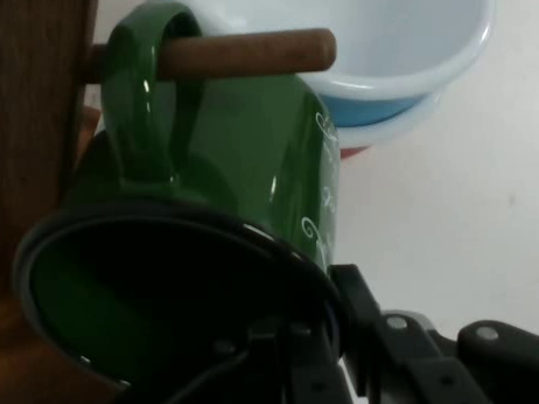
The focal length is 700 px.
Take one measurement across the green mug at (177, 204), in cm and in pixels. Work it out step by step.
Real size ≈ 6.4 cm
Edges: (80, 163), (325, 268)
Size in pixels = √((325 − 80)² + (268 − 163)²) = 267 px
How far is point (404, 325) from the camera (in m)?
0.15
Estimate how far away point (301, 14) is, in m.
0.35
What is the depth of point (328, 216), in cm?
18.8
